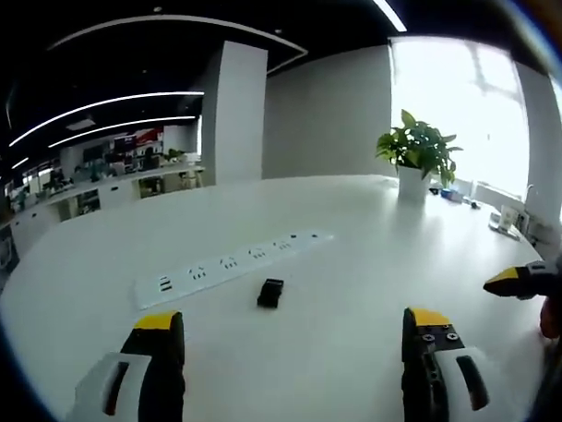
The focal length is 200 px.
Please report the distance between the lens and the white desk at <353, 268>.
about 23.0 cm

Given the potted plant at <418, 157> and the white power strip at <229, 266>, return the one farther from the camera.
the potted plant

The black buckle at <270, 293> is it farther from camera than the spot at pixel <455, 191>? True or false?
false

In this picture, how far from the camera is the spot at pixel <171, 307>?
about 15.3 cm

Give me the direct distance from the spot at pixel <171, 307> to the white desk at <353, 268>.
about 21.8 cm

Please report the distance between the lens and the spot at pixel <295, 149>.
about 292.5 cm

